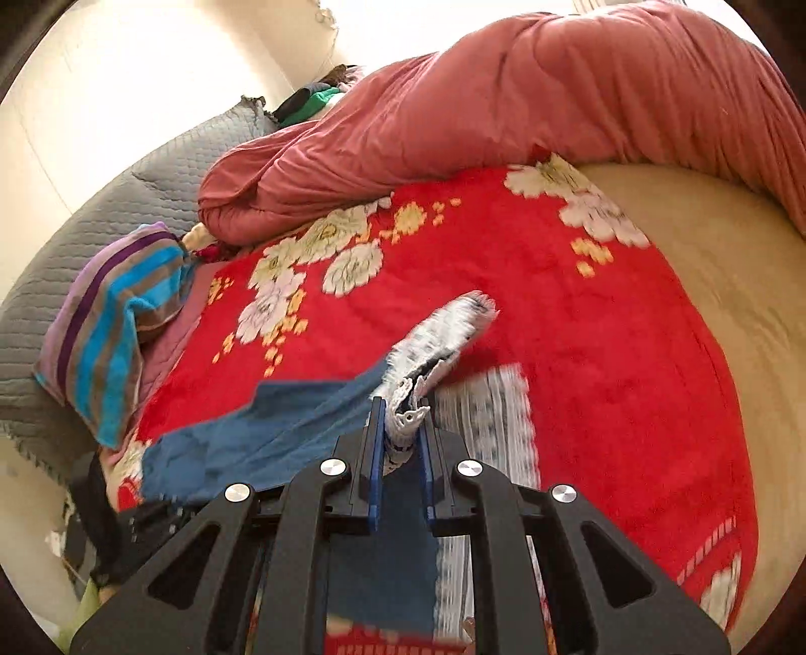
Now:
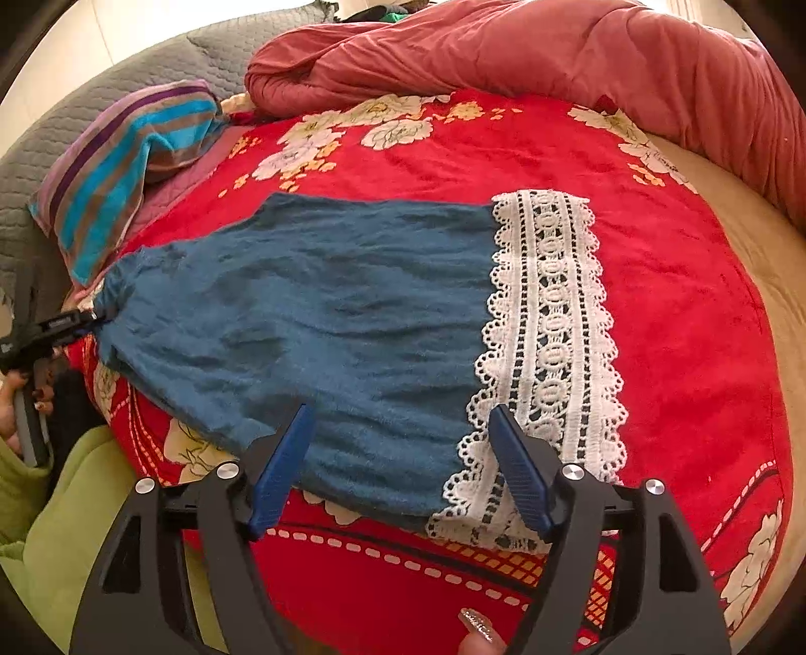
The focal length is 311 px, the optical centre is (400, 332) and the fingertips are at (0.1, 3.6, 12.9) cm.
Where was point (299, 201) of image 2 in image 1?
[286, 389]
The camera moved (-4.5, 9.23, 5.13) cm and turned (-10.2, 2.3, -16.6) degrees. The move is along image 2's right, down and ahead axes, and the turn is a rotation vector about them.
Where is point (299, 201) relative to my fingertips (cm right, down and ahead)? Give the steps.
Same point in image 1: (286, 389)
Lens distortion: too large to triangulate
Depth by eye ~ 27.0 cm
Right of the camera ~ -9.7 cm
Down from the camera ~ -12.7 cm
Offset = (right, down, depth) - fingertips = (-9.7, -12.7, 27.0) - (0.1, 3.6, 12.9) = (-9.8, -16.3, 14.1) cm
If I closed now, would that point be between the fingertips? no
